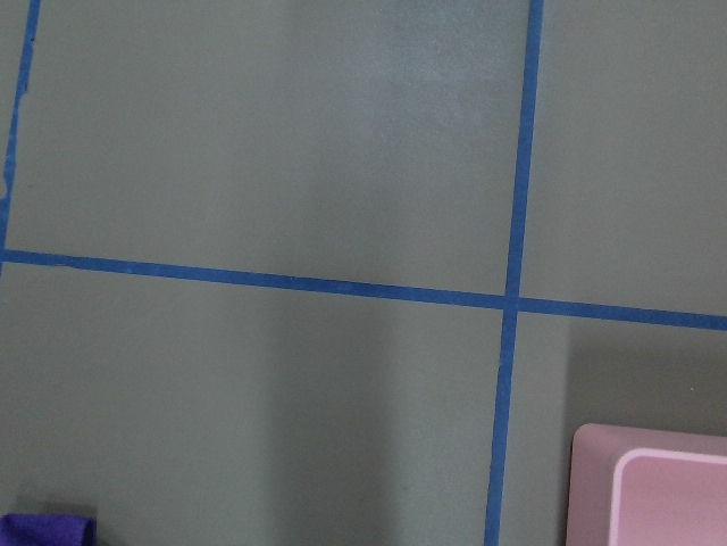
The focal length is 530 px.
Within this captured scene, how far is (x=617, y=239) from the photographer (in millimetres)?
376

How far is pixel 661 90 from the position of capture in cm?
37.9

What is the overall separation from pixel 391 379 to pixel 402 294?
0.207ft

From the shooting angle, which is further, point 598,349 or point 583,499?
point 598,349

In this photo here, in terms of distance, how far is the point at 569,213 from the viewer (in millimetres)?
380

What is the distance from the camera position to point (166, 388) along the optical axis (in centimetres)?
40.1

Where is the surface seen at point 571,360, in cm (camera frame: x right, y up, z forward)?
(14.7, -6.3, 37.4)

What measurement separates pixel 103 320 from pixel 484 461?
30.7 cm

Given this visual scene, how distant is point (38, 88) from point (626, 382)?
0.508m

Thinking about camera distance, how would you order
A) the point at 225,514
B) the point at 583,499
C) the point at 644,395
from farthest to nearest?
the point at 225,514
the point at 644,395
the point at 583,499

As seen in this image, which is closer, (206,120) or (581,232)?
(581,232)

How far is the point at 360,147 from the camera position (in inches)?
15.67

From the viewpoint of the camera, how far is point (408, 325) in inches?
15.22

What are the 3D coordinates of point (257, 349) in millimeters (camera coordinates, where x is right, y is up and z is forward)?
(-81, -59, 396)

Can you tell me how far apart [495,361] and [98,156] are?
0.347m

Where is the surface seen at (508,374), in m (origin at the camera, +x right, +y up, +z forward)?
(0.103, -0.074, 0.378)

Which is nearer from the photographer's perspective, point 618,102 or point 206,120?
point 618,102

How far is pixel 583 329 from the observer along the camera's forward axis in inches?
14.73

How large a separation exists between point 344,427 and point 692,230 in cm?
28.6

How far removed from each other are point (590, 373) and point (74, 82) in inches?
18.00

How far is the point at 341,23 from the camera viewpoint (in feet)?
1.331

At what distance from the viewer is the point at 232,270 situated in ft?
1.318

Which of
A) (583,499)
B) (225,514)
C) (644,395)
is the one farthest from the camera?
(225,514)
